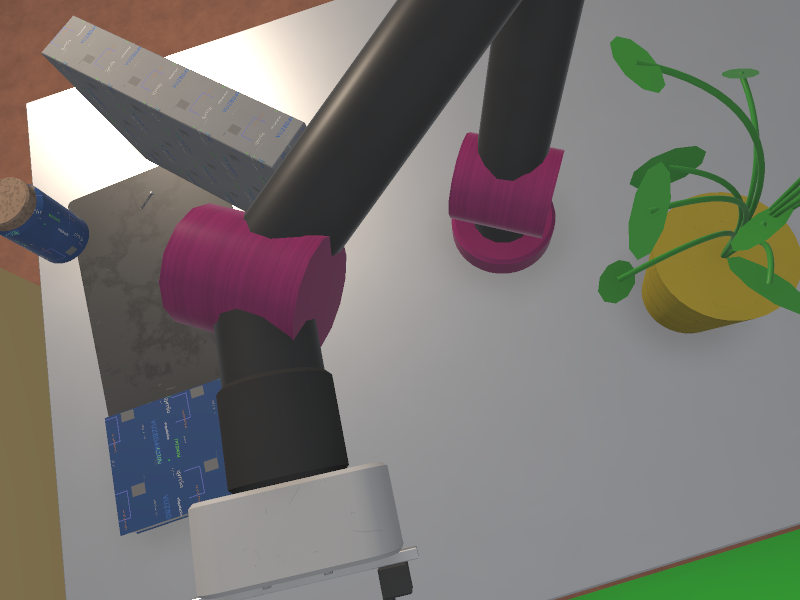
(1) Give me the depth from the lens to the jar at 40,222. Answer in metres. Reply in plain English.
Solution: Judging by eye, the jar at 40,222 is 0.637 m from the camera.
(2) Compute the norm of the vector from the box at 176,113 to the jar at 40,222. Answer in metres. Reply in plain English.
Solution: The Euclidean distance from the box at 176,113 to the jar at 40,222 measures 0.239 m.
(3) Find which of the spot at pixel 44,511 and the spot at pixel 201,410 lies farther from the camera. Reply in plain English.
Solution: Between the spot at pixel 44,511 and the spot at pixel 201,410, the object deeper in the scene is the spot at pixel 44,511.
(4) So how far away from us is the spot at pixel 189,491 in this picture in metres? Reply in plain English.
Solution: Looking through the camera, the spot at pixel 189,491 is about 0.575 m away.
